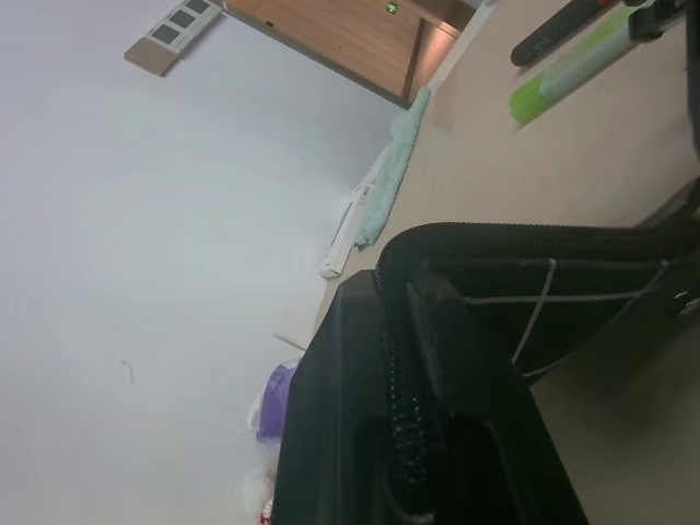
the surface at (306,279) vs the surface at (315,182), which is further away surface at (315,182)
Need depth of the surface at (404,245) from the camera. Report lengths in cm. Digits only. 8.7
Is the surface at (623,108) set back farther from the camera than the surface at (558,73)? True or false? False
